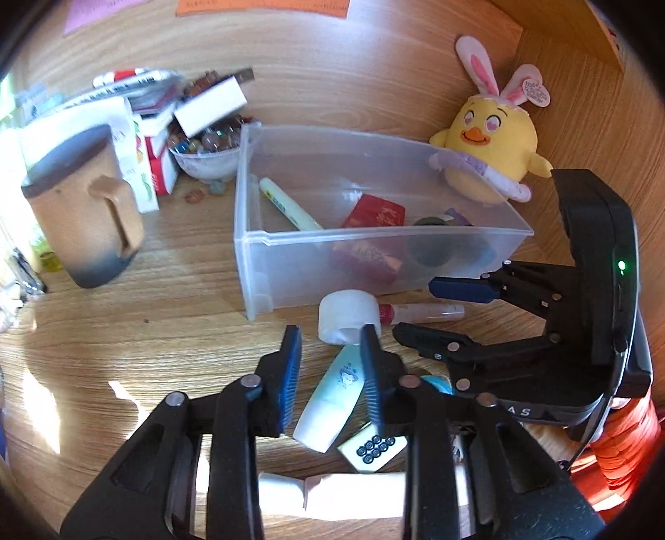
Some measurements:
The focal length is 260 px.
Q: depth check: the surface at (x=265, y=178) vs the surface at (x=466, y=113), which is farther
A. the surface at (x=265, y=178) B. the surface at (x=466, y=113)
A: B. the surface at (x=466, y=113)
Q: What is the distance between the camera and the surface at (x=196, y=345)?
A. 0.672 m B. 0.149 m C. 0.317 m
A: B. 0.149 m
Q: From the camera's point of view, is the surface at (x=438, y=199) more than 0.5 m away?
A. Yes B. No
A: B. No
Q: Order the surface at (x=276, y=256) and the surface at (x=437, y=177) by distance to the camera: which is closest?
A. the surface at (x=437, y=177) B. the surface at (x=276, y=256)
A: B. the surface at (x=276, y=256)
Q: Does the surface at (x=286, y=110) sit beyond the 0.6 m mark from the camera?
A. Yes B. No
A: B. No
